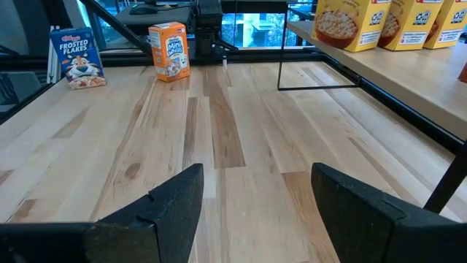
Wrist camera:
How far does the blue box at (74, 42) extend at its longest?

roughly 12.2 cm

